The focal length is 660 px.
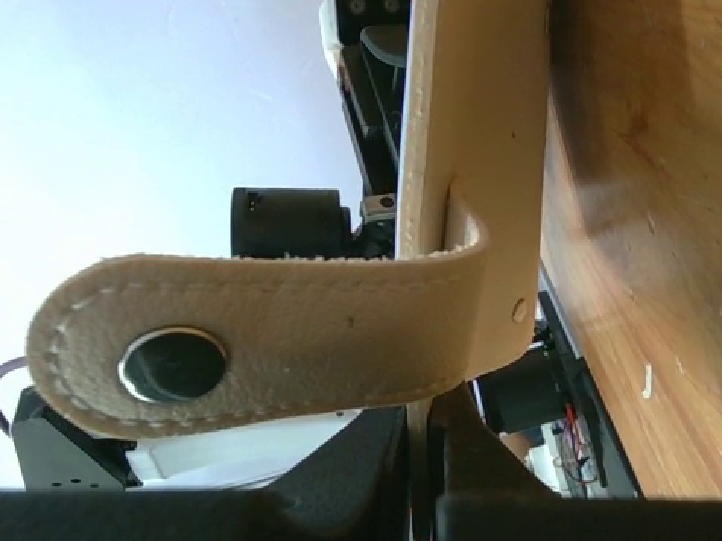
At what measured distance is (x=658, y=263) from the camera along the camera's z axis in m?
0.141

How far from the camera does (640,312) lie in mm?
178

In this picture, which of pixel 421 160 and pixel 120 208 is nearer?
pixel 421 160

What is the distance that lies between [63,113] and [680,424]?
0.775 meters

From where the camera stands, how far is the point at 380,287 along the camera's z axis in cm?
8.1

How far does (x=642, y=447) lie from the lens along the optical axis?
255 mm

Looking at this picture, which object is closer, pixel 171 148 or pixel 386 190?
pixel 386 190

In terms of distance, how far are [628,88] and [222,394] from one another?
3.85 inches

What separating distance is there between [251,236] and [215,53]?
0.458m

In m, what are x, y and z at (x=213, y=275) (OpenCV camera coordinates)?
(-0.016, 0.001, 0.075)

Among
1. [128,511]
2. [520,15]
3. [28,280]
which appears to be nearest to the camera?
[128,511]

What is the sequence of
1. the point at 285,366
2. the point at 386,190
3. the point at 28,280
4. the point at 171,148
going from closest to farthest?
the point at 285,366 → the point at 386,190 → the point at 171,148 → the point at 28,280

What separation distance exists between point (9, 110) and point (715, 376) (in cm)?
83.2

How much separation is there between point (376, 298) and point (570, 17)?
11.8 centimetres

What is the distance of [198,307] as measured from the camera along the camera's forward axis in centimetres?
7.6

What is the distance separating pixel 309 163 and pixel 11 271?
0.398m

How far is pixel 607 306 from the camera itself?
0.781 ft

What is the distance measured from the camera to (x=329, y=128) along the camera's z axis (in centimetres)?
76.5

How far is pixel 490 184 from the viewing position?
0.445 ft

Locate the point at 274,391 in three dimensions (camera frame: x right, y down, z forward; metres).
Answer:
(-0.010, 0.015, 0.083)

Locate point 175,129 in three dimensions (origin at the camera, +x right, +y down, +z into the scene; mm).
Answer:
(-206, -159, 783)

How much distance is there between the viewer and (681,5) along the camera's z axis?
87 millimetres

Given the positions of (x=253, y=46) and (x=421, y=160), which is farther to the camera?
(x=253, y=46)
